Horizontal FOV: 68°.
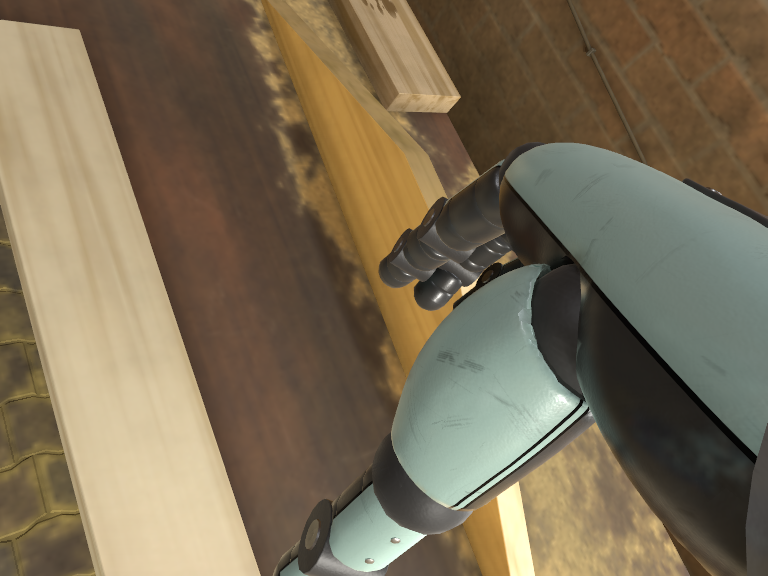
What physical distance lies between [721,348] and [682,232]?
0.021 meters

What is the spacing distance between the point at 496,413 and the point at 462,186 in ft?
1.853

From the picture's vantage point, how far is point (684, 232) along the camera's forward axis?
7.6cm

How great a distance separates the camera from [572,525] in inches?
19.41

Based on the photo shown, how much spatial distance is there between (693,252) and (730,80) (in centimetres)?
117.8

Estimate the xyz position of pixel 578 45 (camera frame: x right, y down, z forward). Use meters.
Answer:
(0.421, -0.525, 1.233)

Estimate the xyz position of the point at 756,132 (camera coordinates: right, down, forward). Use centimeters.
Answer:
(65.9, -27.5, 100.8)

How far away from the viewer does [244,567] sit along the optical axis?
0.320 m

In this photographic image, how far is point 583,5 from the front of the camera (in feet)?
3.974

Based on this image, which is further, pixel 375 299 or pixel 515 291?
pixel 375 299

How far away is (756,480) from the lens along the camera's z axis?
5.4 cm

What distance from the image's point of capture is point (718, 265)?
0.225ft

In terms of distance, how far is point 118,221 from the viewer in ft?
1.228

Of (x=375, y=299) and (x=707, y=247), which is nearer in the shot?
(x=707, y=247)

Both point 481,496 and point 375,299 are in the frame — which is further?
point 375,299

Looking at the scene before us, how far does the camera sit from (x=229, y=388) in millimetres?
386

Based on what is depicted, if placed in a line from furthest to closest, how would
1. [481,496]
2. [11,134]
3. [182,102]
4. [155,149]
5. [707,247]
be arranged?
1. [182,102]
2. [155,149]
3. [11,134]
4. [481,496]
5. [707,247]

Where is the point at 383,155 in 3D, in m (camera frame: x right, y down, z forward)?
(0.000, -0.108, 0.464)

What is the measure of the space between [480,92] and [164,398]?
1.300 meters

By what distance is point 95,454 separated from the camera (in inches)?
12.06

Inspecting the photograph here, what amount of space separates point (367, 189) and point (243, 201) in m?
0.103

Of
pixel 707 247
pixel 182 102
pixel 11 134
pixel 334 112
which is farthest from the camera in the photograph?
pixel 334 112
